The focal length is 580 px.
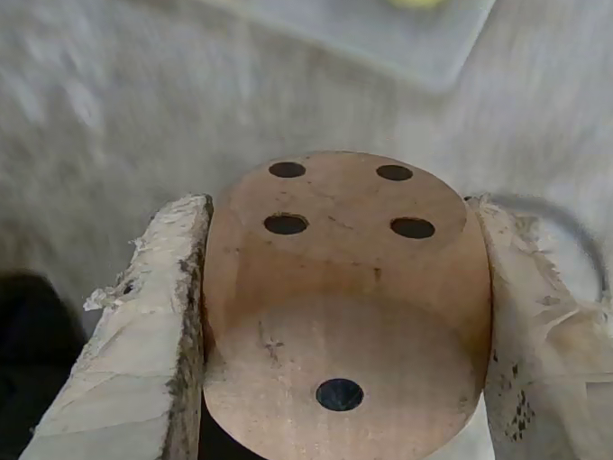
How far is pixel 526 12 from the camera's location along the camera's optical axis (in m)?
0.421

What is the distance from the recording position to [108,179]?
0.496 metres

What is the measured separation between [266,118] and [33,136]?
196 millimetres

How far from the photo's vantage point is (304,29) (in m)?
0.434

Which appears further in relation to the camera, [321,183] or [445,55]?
[445,55]

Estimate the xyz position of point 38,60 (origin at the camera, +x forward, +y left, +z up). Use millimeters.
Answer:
(451, 210, 132)

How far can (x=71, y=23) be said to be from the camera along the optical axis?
0.437m

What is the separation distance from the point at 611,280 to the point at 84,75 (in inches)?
18.93

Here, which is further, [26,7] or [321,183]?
[26,7]

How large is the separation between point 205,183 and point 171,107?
0.224 feet

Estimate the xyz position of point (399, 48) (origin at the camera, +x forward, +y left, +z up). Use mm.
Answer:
(437, -68, 134)

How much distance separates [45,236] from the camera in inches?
20.66

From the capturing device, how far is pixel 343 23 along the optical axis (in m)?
0.431

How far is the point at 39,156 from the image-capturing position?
48.9cm

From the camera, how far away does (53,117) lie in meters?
0.472

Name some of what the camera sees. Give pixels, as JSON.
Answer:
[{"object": "cream die", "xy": [339, 303]}, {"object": "clear box", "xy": [331, 13]}]

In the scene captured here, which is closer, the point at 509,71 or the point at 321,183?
the point at 321,183

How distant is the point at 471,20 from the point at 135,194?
30.1 centimetres
